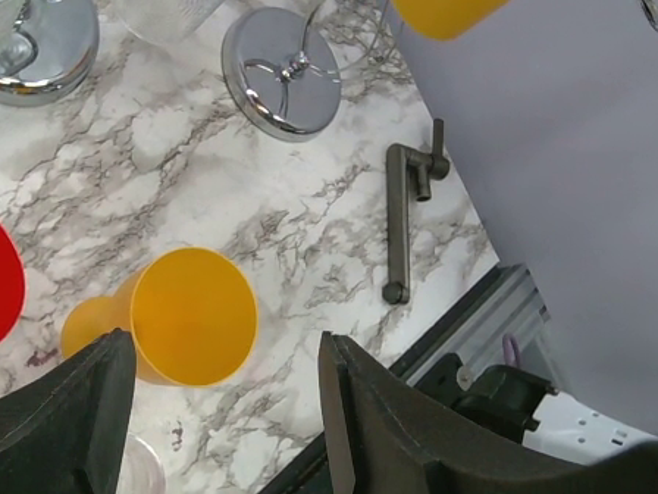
Question: The orange cup at [190, 312] closer than 100 millimeters to the fingertips? True or false?
Answer: false

